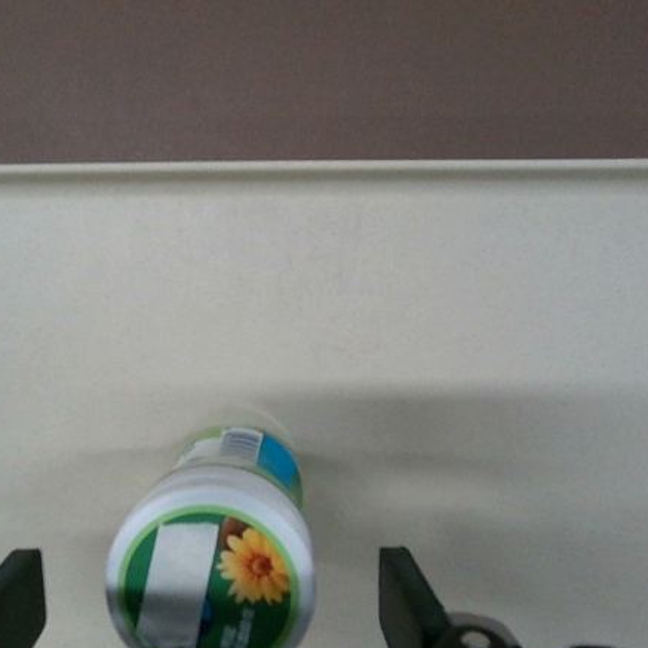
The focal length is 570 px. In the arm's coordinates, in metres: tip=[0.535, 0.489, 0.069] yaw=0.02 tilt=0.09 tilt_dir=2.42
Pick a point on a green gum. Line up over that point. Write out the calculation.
Green gum: at (208, 592)
Where the gripper would land: (214, 552)
Error right in the picture ≈ -0.001 m
Error up in the picture ≈ -0.006 m
Picture right, in the arm's axes = (cos(yaw), sin(yaw)) = (cos(0.02), sin(0.02)) = (1.000, 0.020)
Picture up, in the arm's axes = (-sin(yaw), cos(yaw)) = (-0.020, 1.000)
Move = error right * picture right + error up * picture up = -0.001 * (1.000, 0.020) + (-0.006) * (-0.020, 1.000) = (-0.001, -0.006) m
Goal = tip + move = (0.535, 0.489) + (-0.001, -0.006) = (0.534, 0.483) m
Length of the move = sqrt((-0.001)^2 + (-0.006)^2) = 0.006 m
Lined up already (within 0.02 m)? 0.006 < 0.02, so yes
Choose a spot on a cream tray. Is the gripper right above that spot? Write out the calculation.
Cream tray: at (436, 295)
Where the gripper would land: (214, 552)
Error right in the picture ≈ 0.076 m
Error up in the picture ≈ 0.070 m
Picture right, in the arm's axes = (cos(yaw), sin(yaw)) = (cos(0.02), sin(0.02)) = (1.000, 0.020)
Picture up, in the arm's axes = (-sin(yaw), cos(yaw)) = (-0.020, 1.000)
Move = error right * picture right + error up * picture up = 0.076 * (1.000, 0.020) + 0.070 * (-0.020, 1.000) = (0.075, 0.072) m
Goal = tip + move = (0.535, 0.489) + (0.075, 0.072) = (0.610, 0.561) m
Length of the move = sqrt(0.075^2 + 0.072^2) = 0.104 m
Lined up (within 0.02 m)? 0.104 >= 0.02, so no
